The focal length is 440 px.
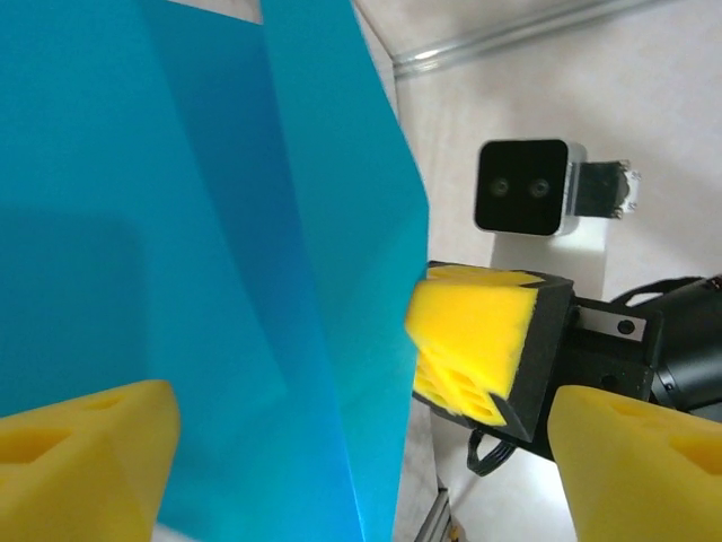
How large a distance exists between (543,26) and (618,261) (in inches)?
14.87

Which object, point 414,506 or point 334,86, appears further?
point 414,506

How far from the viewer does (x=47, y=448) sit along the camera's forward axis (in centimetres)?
7.1

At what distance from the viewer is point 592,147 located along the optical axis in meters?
0.665

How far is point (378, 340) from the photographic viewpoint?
0.119 metres

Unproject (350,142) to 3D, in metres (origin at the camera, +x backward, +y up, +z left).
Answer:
(-0.102, 0.029, 0.002)

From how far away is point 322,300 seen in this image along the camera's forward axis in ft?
0.335

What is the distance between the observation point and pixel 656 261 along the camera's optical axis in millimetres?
628

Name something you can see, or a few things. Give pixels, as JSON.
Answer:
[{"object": "paper", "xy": [192, 260]}]

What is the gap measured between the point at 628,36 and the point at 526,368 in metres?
0.728

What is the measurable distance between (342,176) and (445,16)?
677 millimetres

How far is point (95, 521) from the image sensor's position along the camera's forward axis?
0.067m

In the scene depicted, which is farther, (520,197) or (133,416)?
(520,197)

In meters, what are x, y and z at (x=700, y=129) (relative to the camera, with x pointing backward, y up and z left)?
(-0.612, 0.196, -0.476)

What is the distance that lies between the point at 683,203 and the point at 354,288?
690mm

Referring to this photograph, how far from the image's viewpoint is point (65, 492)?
6.1cm

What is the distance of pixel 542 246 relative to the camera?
20.7 cm
